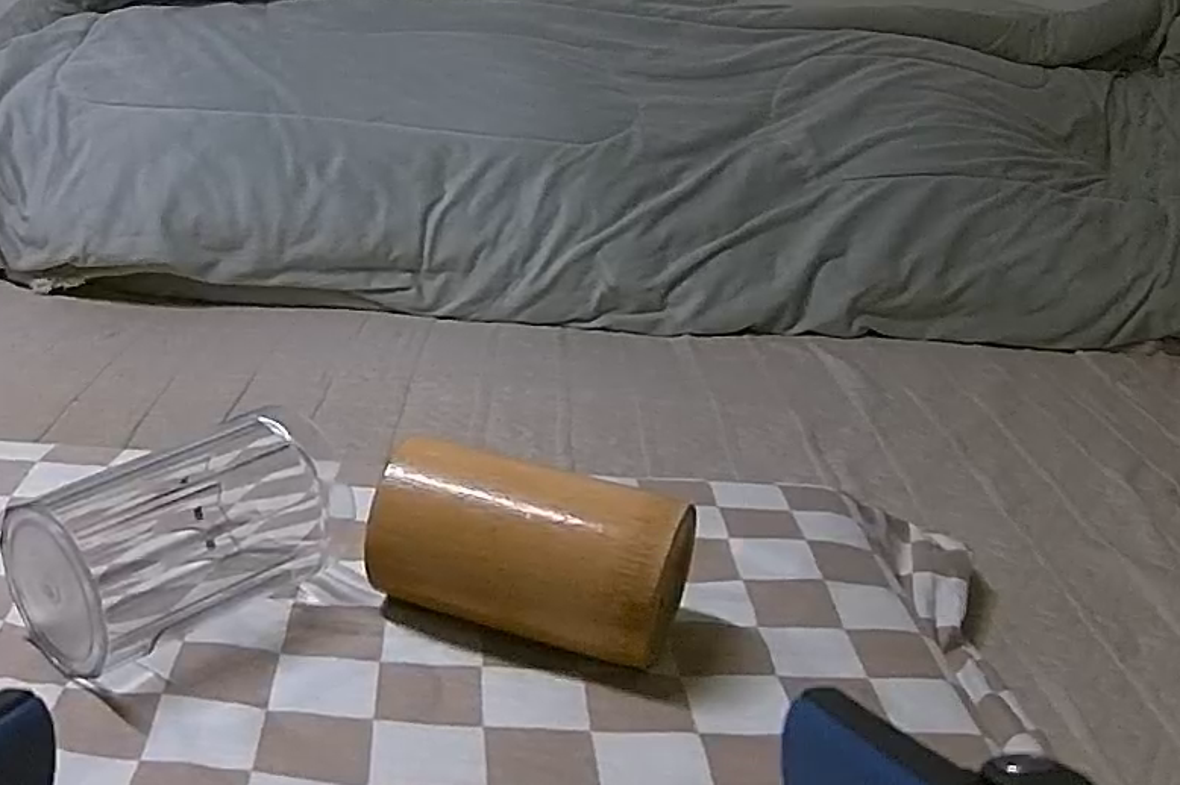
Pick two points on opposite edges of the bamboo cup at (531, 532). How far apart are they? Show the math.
Real size: about 6.8 cm
Edge pixels: (507, 636), (547, 466)
Size in pixels = sqrt((547 - 507)^2 + (636 - 466)^2) = 175 px
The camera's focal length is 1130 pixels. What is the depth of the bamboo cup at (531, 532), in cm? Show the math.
Depth = focal length * real size / size in pixels = 1130 * 6.8 / 175 = 43.9 cm
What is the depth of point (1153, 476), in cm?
80.1
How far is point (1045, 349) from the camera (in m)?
1.108
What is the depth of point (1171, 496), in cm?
76.6
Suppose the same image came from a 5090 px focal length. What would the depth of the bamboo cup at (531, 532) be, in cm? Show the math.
Depth = focal length * real size / size in pixels = 5090 * 6.8 / 175 = 197.8 cm
